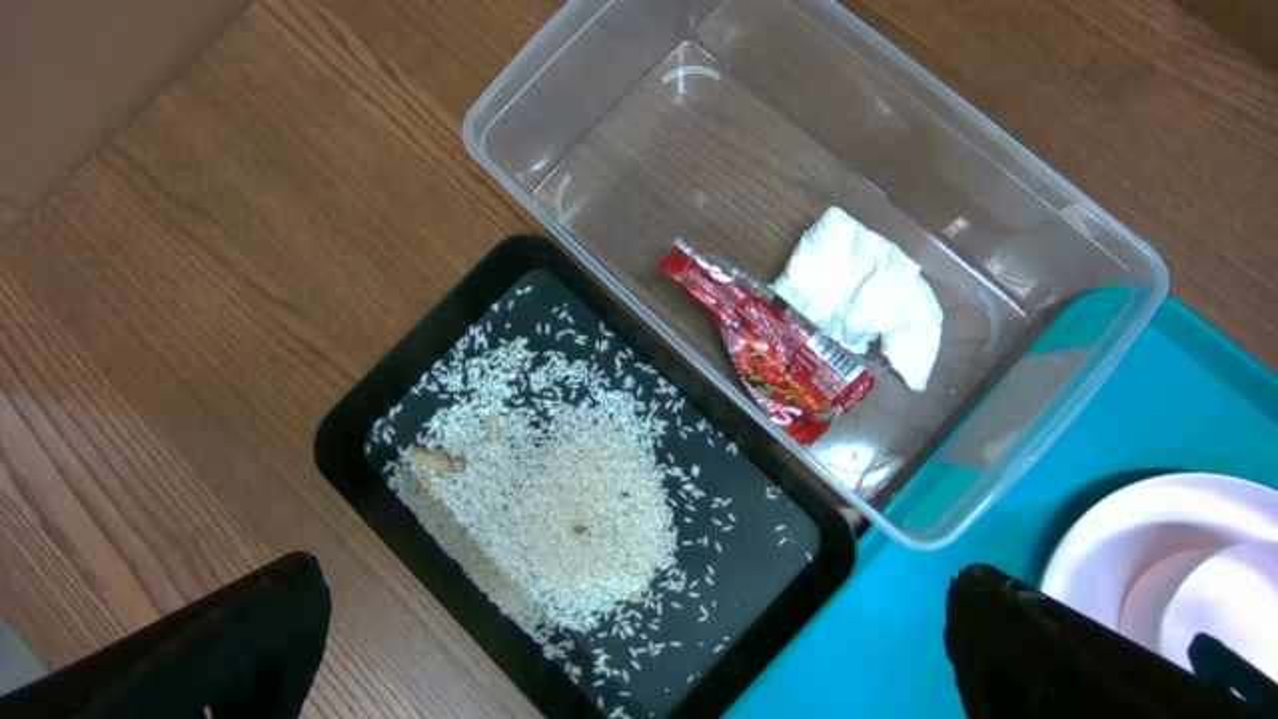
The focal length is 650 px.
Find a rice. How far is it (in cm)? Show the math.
Position in the image: (544, 508)
Edge pixels: (441, 362), (645, 590)
Span in pixels = √((645 - 441)² + (590 - 362)²) = 306 px
Real span ≈ 19.0 cm
Depth = focal length · real span / span in pixels = 650 · 19.0 / 306 = 40.4 cm
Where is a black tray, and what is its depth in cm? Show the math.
Position in the image: (526, 256)
Edge pixels: (416, 329), (754, 674)
Span in pixels = √((754 - 416)² + (674 - 329)²) = 483 px
Real span ≈ 28.4 cm
Depth = focal length · real span / span in pixels = 650 · 28.4 / 483 = 38.2 cm
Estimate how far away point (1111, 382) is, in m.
0.39
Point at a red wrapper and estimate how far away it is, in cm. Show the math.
Position in the image: (809, 380)
Edge pixels: (667, 257), (841, 412)
Span in pixels = √((841 - 667)² + (412 - 257)²) = 233 px
Real span ≈ 13.2 cm
Depth = focal length · real span / span in pixels = 650 · 13.2 / 233 = 36.8 cm
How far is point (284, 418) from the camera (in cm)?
42.0
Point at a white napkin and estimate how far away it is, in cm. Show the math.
Position in the image: (849, 282)
Edge pixels: (797, 248), (940, 340)
Span in pixels = √((940 - 797)² + (340 - 248)²) = 170 px
Real span ≈ 9.8 cm
Depth = focal length · real span / span in pixels = 650 · 9.8 / 170 = 37.5 cm
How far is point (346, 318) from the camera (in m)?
0.43
